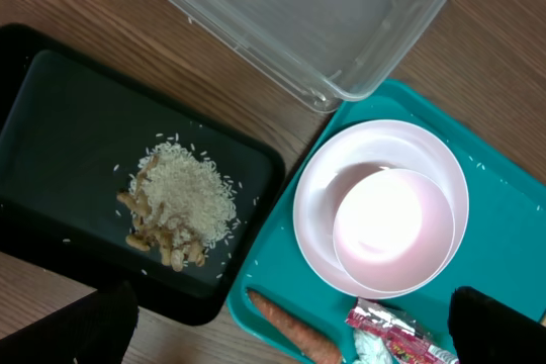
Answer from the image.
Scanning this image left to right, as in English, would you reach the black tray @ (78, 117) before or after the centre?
Before.
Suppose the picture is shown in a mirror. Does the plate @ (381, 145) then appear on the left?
Yes.
